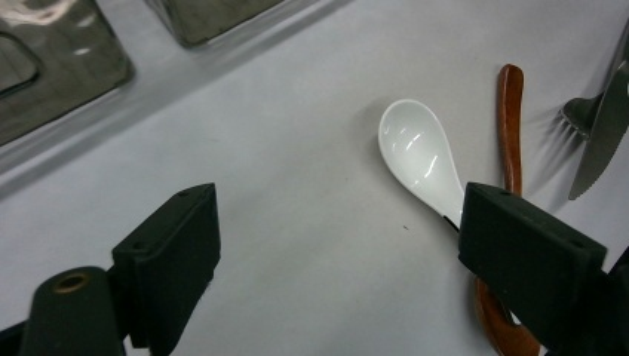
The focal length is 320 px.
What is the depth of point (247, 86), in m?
0.189
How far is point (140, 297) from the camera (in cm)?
6.3
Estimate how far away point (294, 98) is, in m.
0.192
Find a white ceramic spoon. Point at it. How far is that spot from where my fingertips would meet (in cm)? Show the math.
Where the fingertips would meet: pixel (343, 196), depth ≈ 11.2 cm
White ceramic spoon: pixel (422, 159), depth ≈ 18.1 cm
Ahead = object depth - fingertip depth = 18.1 - 11.2 = 6.9 cm
Right of the fingertips ≈ 5.1 cm
Down from the fingertips ≈ -1.7 cm
Straight-line distance = sqrt(ahead^2 + right^2 + down^2) = sqrt(6.9^2 + 5.1^2 + (-1.7)^2) = 8.7 cm
